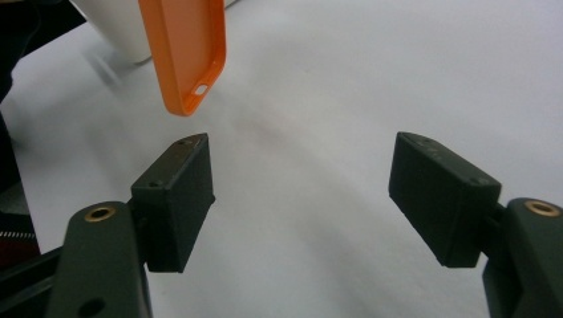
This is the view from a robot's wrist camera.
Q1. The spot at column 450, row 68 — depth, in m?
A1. 0.214 m.

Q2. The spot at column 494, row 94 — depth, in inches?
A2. 7.5 in.

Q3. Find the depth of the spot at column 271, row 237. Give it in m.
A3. 0.169 m.

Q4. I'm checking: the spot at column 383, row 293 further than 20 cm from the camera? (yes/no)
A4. No.

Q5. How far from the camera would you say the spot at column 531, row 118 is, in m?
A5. 0.173 m.

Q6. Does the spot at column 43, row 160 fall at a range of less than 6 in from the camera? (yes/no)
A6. No.

